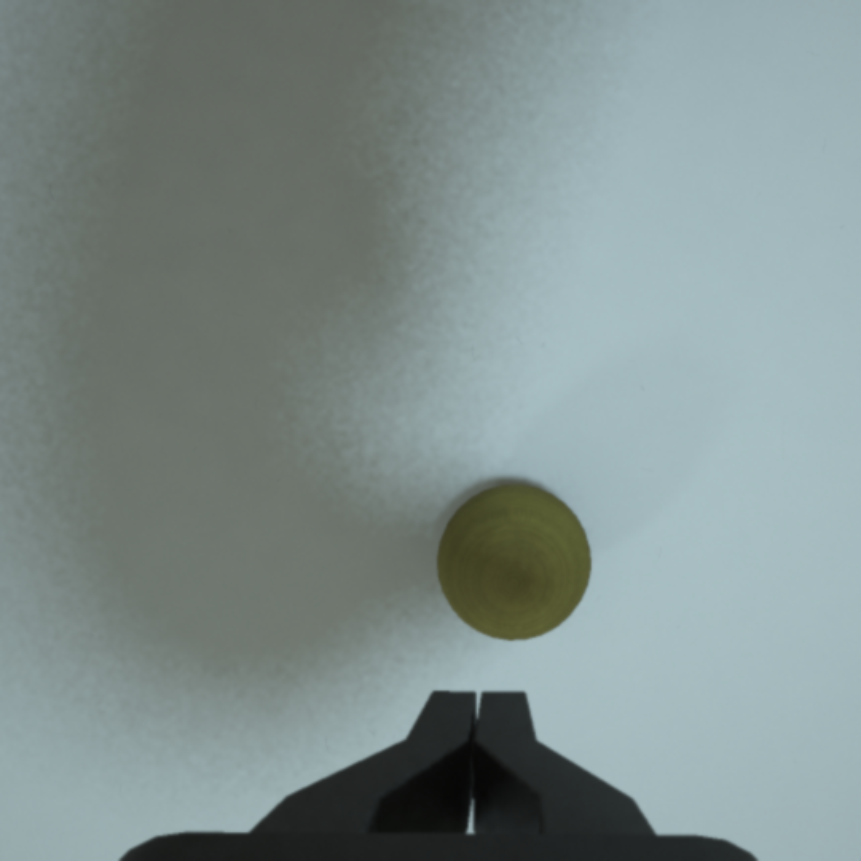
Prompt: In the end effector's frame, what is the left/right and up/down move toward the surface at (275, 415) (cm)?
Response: Left by 10.8 centimetres; up by 5.0 centimetres.

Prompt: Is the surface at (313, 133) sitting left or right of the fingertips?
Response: Left.

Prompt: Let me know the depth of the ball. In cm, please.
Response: Approximately 33.2 centimetres.

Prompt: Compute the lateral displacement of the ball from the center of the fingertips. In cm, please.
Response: Right by 0.3 centimetres.

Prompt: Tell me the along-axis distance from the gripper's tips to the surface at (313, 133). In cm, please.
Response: Approximately 22.7 centimetres.

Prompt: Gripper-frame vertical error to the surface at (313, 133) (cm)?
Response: Up by 17.6 centimetres.

